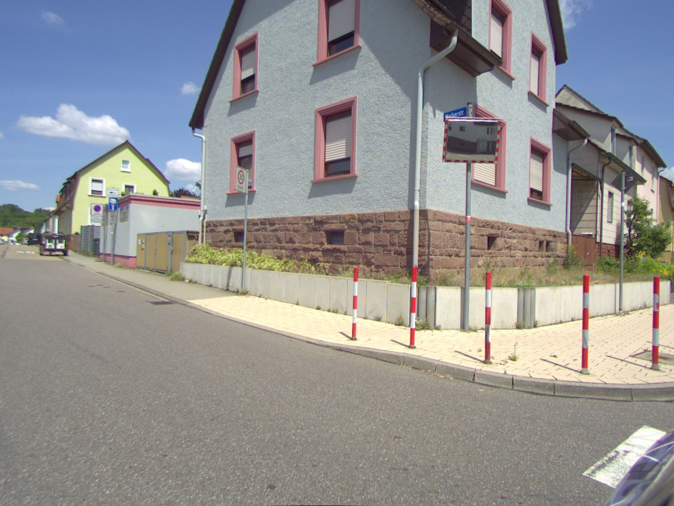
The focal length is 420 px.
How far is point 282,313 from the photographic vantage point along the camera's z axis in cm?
830

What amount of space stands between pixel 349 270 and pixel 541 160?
782cm

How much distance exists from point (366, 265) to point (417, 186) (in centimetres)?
202

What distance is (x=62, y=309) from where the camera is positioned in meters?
7.88

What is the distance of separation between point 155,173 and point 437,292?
139ft

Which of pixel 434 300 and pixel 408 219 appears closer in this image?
pixel 434 300

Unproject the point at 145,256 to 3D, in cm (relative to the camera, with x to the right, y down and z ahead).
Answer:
(-815, 13, 1754)

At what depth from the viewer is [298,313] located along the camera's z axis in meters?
8.20

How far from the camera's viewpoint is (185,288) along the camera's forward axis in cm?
1159

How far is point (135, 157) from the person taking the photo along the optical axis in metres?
41.8

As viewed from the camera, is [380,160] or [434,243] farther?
[380,160]

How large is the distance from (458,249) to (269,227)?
5.20 meters

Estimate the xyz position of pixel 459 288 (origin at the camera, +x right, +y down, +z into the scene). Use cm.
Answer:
(205, 58, 713)

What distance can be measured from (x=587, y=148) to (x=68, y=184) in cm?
4353

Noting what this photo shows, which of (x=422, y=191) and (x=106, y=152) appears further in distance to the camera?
(x=106, y=152)

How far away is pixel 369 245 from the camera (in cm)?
910

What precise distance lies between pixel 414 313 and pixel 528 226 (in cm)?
645

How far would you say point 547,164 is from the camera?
1329 cm

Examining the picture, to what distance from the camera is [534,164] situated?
12610 millimetres

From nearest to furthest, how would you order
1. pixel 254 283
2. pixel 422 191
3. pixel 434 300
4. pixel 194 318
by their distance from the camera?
1. pixel 434 300
2. pixel 194 318
3. pixel 422 191
4. pixel 254 283

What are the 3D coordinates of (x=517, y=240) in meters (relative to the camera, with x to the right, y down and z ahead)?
(4.78, -0.33, 11.30)

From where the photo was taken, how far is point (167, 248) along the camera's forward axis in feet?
50.5

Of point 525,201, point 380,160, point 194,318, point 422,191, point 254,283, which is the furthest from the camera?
point 525,201
